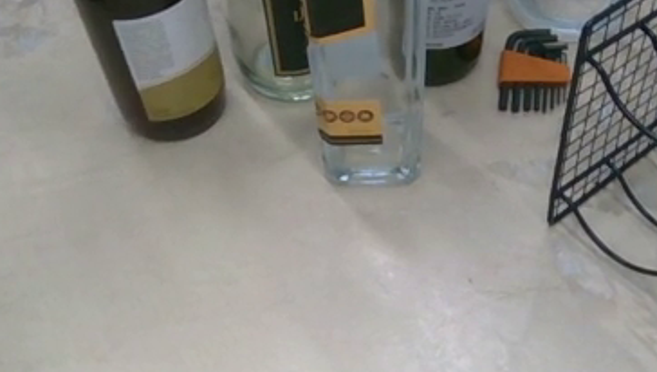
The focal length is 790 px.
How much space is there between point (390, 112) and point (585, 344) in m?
0.170

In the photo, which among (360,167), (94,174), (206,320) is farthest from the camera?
(94,174)

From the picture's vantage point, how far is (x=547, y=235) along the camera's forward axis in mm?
467

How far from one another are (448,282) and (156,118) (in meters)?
0.218

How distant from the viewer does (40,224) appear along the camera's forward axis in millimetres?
506

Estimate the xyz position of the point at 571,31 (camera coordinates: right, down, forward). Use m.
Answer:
(0.183, -0.115, 0.582)

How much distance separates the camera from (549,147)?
51.4 cm

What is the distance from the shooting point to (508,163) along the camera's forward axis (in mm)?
507

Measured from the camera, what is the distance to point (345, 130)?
46.6cm

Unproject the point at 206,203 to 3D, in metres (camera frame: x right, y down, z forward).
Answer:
(-0.076, 0.012, 0.505)

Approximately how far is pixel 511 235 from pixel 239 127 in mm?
201

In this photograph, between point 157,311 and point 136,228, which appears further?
point 136,228

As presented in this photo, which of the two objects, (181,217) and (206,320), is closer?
(206,320)

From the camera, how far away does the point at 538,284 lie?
1.461 ft

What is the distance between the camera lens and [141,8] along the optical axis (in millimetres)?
462

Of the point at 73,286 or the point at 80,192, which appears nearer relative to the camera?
the point at 73,286

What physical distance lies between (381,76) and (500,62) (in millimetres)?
159

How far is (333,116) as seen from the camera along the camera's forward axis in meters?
0.459

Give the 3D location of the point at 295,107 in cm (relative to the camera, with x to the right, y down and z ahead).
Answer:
(-2.2, -5.4, 55.6)

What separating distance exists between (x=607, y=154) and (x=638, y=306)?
115mm

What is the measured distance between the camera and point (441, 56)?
537 mm

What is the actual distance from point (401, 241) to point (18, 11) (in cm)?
38.0

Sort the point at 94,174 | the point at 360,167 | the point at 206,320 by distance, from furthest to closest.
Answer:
the point at 94,174
the point at 360,167
the point at 206,320
